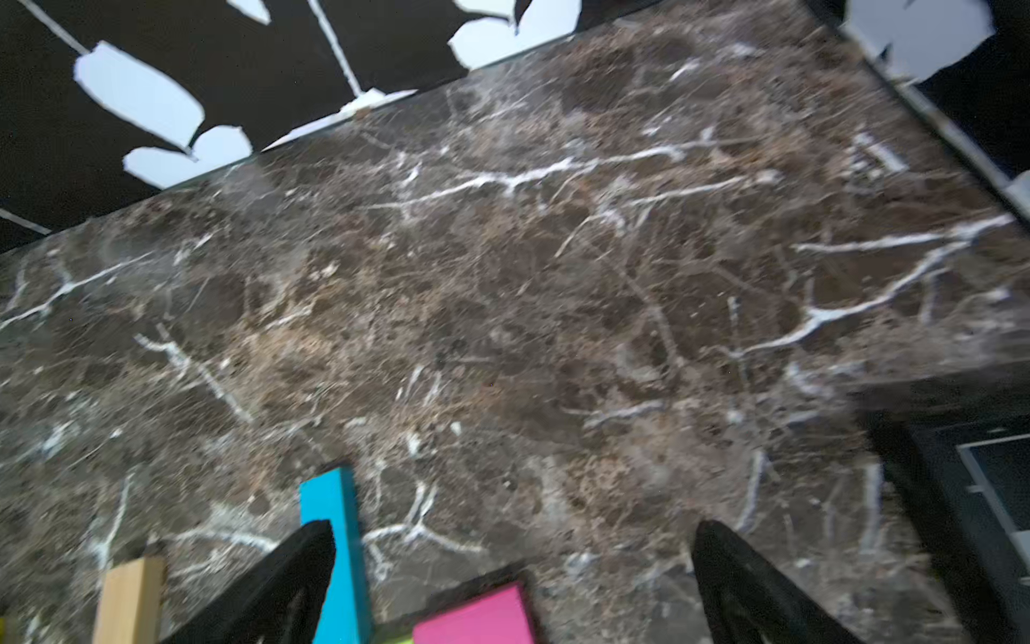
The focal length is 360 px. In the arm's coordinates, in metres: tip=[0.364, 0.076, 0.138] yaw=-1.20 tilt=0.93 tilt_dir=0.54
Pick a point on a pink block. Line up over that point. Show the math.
Pink block: at (491, 620)
Spot straight below the gripper: (560, 527)
Gap right in the image ≈ -0.035 m
Gap up in the image ≈ -0.040 m
Image right, in the arm's axes = (cos(yaw), sin(yaw)) = (cos(-1.20), sin(-1.20)) = (0.362, -0.932)
Image up, in the arm's axes = (-sin(yaw), cos(yaw)) = (0.932, 0.362)
Move = gap right × image right + gap up × image up = -0.035 × (0.362, -0.932) + (-0.040) × (0.932, 0.362) = (-0.050, 0.018) m
New position = tip + move = (0.364, 0.076) + (-0.050, 0.018) = (0.314, 0.094) m
Distance to move = √((-0.050)² + 0.018²) = 0.053 m
Lined up before the move (within 0.02 m)? 0.053 ≥ 0.02, so no
